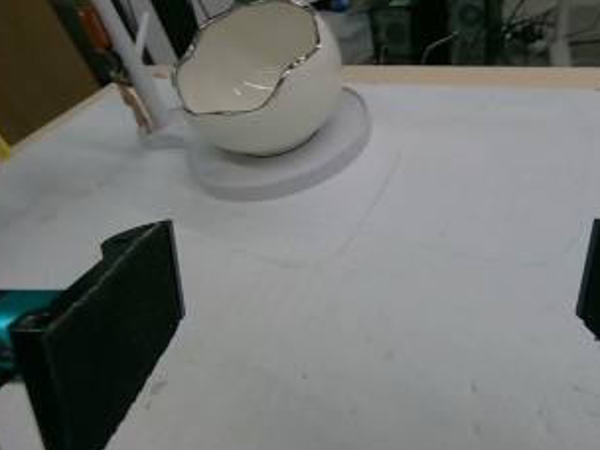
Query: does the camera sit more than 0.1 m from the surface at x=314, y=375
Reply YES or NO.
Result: YES
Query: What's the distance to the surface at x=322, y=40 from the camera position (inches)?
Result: 12.1
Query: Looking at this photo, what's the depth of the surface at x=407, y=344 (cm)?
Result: 21.8
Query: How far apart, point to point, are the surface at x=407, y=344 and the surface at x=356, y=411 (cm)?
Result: 4.3
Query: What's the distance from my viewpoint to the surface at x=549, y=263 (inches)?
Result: 9.0
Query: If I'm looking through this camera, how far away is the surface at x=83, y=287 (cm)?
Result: 6.8
